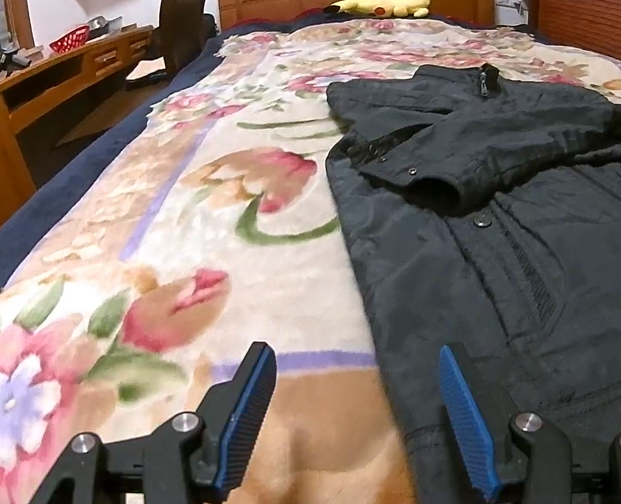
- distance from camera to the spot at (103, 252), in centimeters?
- I'd estimate 31.7 centimeters.
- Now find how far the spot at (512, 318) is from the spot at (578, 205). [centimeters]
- About 14.3 centimeters.
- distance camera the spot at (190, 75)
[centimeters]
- The depth is 102.1 centimeters.
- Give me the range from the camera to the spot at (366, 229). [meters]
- Roughly 0.261 meters from the viewpoint.
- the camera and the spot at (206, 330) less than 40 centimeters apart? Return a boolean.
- True
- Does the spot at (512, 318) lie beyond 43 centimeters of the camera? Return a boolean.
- False
